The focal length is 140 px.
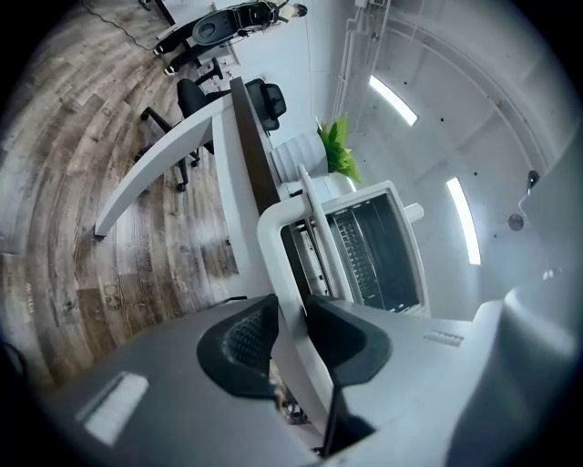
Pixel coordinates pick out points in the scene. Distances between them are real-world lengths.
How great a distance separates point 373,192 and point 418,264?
214mm

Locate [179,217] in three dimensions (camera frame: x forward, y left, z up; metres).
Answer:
(0.810, 0.804, 0.089)

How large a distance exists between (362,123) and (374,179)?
1829mm

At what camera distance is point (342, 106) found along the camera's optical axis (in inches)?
105.74

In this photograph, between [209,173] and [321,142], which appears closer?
[321,142]

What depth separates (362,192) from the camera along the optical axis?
1.001ft

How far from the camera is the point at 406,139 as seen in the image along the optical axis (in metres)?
2.210

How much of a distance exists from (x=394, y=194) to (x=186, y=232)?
45.55 inches

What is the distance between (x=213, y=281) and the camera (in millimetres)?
923

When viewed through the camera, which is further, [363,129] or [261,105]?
[363,129]

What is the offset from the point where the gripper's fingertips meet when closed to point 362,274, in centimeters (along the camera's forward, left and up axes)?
(21.0, -16.7, -5.9)

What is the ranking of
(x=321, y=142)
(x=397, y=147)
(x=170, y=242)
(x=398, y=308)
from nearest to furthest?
1. (x=321, y=142)
2. (x=398, y=308)
3. (x=170, y=242)
4. (x=397, y=147)

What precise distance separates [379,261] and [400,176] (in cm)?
396.9

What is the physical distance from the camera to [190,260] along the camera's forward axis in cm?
79.5

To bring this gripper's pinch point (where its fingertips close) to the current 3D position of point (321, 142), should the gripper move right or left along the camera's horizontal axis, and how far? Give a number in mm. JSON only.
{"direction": "right", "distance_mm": 42}

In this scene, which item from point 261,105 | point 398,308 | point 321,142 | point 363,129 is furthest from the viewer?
point 363,129

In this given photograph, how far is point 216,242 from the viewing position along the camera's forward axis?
1.132 meters

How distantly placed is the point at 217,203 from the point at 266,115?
1.001 meters

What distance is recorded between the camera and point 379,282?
12.14 inches

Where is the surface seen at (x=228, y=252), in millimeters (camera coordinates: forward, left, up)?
(1248, 632, -215)

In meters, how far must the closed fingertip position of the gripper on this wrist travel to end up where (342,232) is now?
0.256

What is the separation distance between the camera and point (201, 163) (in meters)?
1.259

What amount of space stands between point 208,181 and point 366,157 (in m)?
4.681

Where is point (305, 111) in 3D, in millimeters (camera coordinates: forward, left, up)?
(3012, -323, 3177)

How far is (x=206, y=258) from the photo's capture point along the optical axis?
3.109 feet

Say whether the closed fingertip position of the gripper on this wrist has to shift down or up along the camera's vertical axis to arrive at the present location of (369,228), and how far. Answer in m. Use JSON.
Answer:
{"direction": "up", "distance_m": 0.057}

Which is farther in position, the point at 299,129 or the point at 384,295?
the point at 299,129
